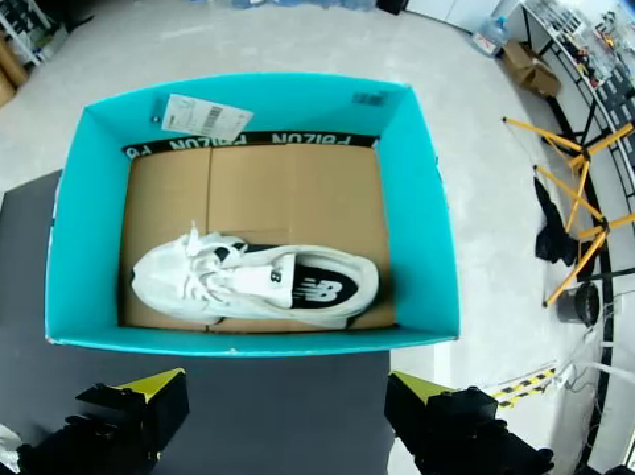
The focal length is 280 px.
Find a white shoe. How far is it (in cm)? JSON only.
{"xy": [197, 279], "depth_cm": 27.7}
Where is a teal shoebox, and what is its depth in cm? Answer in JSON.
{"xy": [293, 107], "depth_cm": 30.2}
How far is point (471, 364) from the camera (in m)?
1.128
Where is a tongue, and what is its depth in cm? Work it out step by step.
Location: (269, 281)
Opposite edges: (232, 275), (292, 281)
Apparent size = sqrt((292 - 232)**2 + (281 - 275)**2) = 60 px
True size ~ 6.0 cm
Depth = focal length * true size / apparent size = 280 * 6.0 / 60 = 28.0 cm
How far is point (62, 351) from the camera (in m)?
0.346
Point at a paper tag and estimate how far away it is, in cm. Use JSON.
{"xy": [194, 116], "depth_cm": 30.4}
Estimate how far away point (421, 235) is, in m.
0.281
